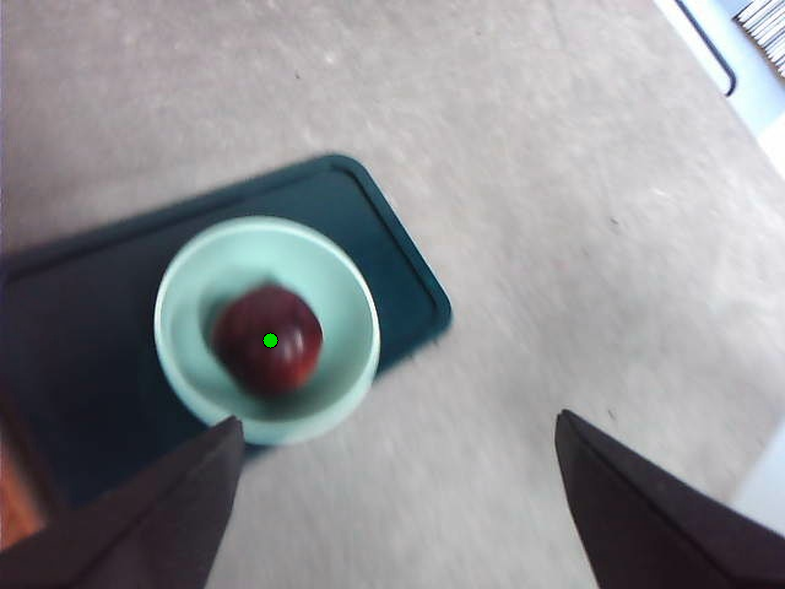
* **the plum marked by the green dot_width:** 6 centimetres
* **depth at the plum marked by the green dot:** 30 centimetres
